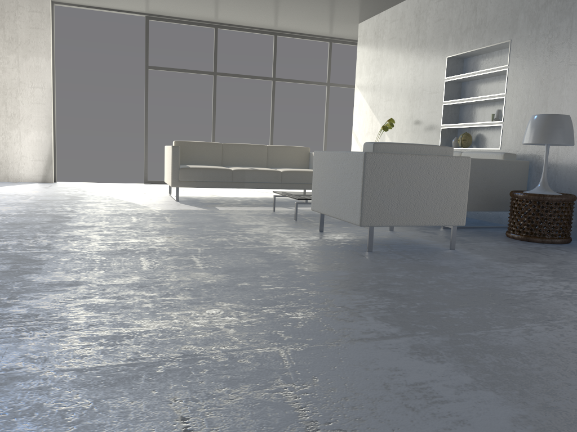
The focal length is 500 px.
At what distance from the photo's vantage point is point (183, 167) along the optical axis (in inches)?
210

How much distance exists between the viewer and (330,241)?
329 cm

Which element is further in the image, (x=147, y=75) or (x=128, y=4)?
(x=147, y=75)

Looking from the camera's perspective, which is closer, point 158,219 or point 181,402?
point 181,402

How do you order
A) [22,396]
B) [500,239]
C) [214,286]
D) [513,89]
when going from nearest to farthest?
[22,396], [214,286], [500,239], [513,89]

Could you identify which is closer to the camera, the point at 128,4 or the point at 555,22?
the point at 555,22

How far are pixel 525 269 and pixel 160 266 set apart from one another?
75.3 inches

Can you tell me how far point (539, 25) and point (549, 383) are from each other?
3837 mm

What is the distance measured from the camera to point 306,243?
3.19 meters

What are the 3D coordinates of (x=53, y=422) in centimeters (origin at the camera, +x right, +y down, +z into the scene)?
(-48, 42, 102)

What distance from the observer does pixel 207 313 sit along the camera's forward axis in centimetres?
175

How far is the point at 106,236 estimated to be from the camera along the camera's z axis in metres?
3.12

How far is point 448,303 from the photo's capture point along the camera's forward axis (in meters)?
1.99

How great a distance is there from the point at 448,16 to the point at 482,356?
4815 mm

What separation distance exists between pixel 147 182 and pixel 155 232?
14.9 ft

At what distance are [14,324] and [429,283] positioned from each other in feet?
5.48

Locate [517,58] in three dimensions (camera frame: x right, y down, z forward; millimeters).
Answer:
(2037, -1405, 4443)

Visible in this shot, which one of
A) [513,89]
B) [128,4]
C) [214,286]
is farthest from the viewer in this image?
[128,4]

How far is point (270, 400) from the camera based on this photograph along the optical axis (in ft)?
3.78

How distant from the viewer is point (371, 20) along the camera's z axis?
275 inches

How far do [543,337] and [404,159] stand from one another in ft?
4.99

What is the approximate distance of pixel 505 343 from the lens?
1.57 metres

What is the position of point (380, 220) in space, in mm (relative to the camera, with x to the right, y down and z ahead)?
(548, 28, 2971)
